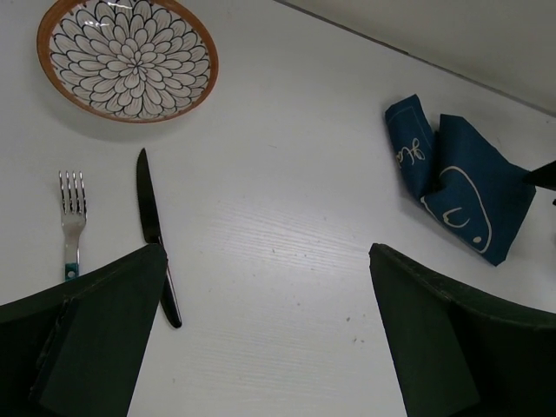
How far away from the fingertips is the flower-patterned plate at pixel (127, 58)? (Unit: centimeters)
40.7 cm
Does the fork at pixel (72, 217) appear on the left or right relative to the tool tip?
left
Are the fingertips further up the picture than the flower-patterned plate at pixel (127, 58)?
no
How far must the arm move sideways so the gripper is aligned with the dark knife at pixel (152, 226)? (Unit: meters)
left: 0.140 m
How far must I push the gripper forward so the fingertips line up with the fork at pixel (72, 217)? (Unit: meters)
0.146 m
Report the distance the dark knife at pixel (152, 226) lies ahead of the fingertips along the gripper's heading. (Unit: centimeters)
15.2 cm
